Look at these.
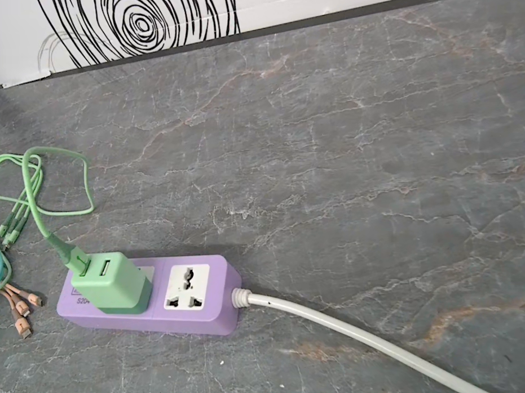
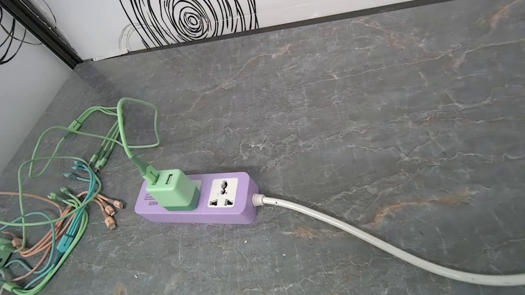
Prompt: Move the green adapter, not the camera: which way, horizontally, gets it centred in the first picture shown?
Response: right

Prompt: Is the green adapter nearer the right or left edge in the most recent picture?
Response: left

